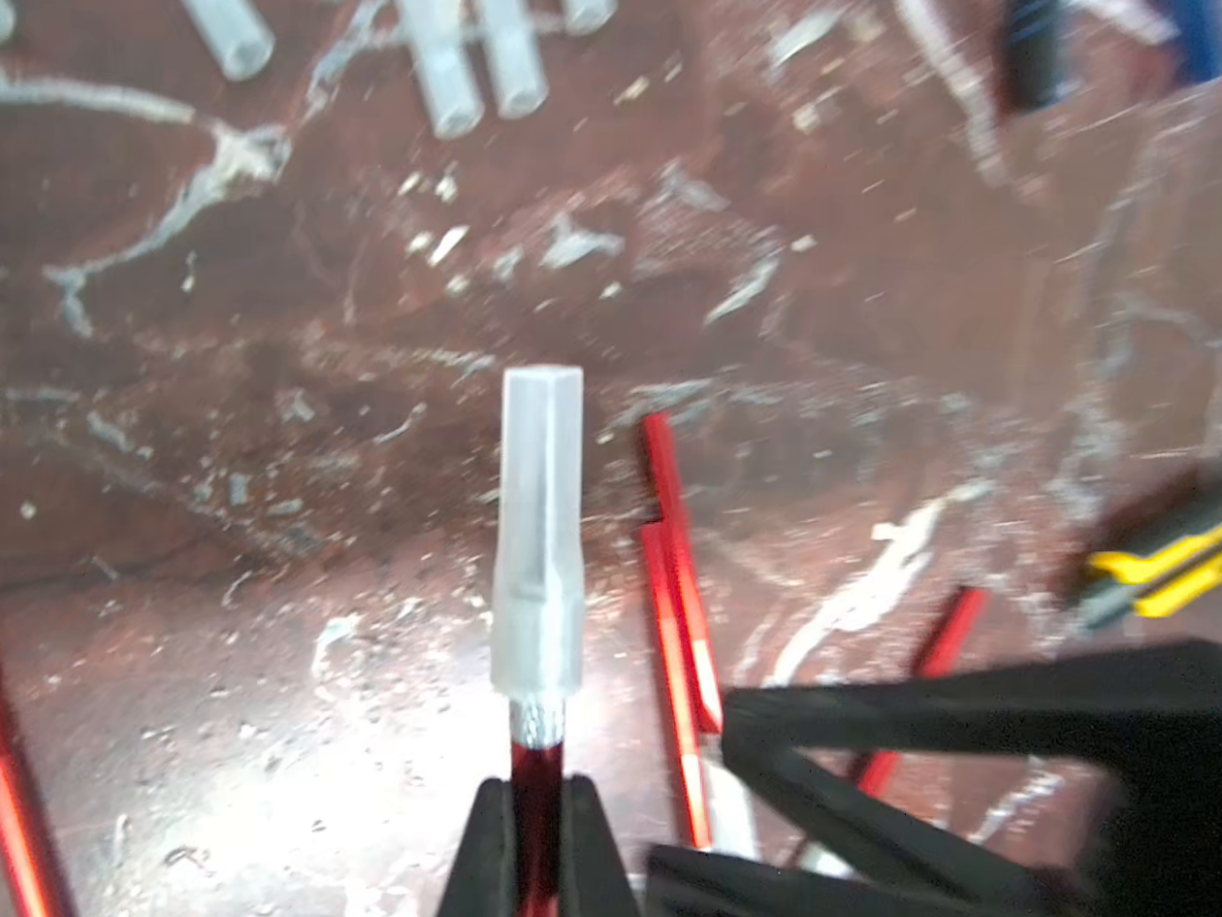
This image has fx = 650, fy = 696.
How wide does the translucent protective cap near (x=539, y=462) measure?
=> Approximately 1.1cm.
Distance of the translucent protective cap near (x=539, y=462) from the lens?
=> Its depth is about 8.3cm.
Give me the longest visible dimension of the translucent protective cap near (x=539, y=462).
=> Somewhere around 4.1cm.
